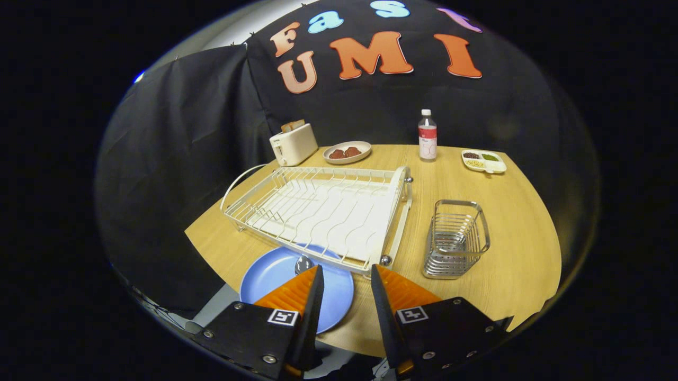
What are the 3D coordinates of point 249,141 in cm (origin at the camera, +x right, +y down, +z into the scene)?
(-60.4, -41.3, 93.3)

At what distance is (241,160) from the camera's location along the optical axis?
937 millimetres

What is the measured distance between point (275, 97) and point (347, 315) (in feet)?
3.914

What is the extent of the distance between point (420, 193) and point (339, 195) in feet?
0.632

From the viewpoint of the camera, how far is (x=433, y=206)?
0.326m

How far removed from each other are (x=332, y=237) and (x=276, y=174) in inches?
12.54

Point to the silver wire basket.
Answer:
(457,238)

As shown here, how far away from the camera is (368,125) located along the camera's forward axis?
730 millimetres

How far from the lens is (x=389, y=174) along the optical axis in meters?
0.357

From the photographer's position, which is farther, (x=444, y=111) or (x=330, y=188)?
(x=444, y=111)

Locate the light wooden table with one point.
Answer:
[508,233]

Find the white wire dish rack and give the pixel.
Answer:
(323, 203)

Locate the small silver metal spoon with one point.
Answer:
(303, 263)

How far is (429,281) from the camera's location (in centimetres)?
20.2

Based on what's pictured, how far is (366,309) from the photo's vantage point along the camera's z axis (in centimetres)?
18.9

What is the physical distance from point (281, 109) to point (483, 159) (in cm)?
107.8

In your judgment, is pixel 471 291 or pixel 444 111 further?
pixel 444 111

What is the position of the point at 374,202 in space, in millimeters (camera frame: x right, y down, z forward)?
(66, 13, 376)

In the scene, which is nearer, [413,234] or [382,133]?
[413,234]

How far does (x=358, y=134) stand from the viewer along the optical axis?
788 mm

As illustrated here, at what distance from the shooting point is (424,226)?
0.955ft
